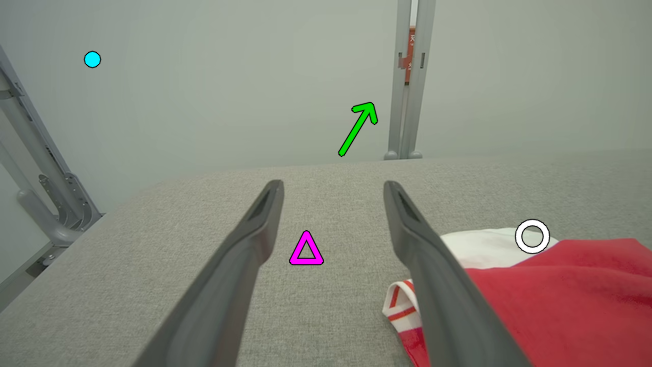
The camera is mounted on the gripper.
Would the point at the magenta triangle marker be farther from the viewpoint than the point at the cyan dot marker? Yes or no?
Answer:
No.
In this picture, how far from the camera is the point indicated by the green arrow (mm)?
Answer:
665 millimetres.
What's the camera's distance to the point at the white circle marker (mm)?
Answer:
211 millimetres.
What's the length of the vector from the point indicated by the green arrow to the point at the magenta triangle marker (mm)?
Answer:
509 millimetres.
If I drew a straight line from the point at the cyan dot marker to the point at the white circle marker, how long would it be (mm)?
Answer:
914 millimetres.
